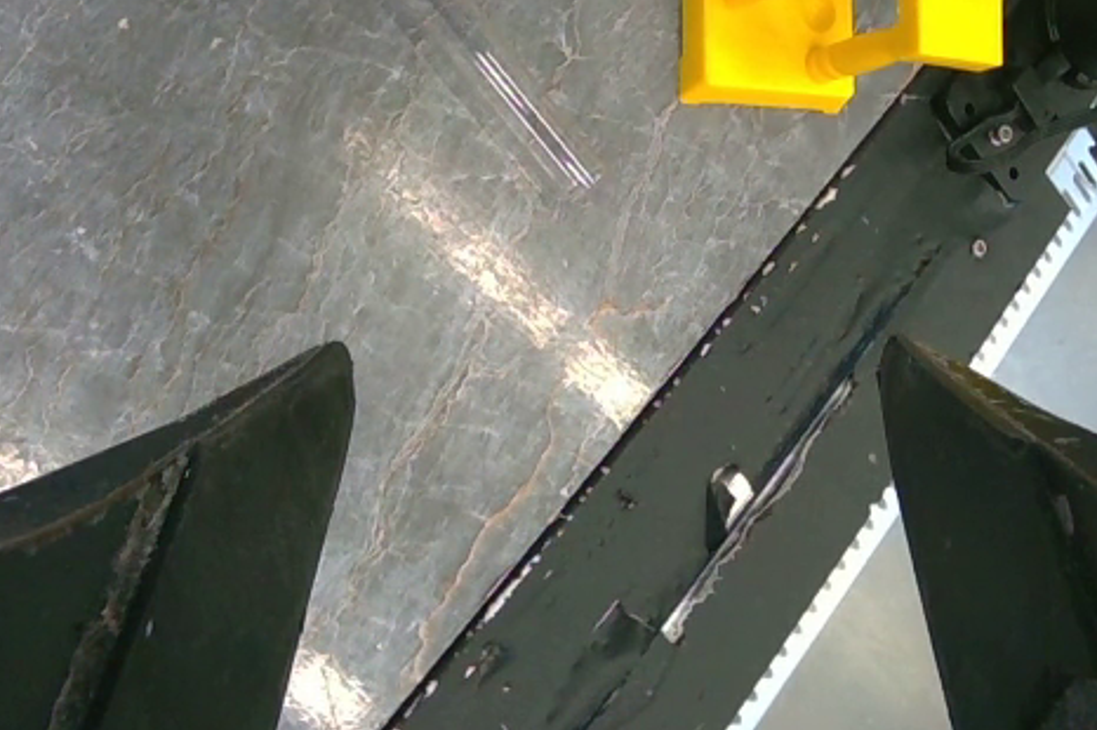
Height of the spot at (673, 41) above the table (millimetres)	0
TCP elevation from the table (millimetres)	181
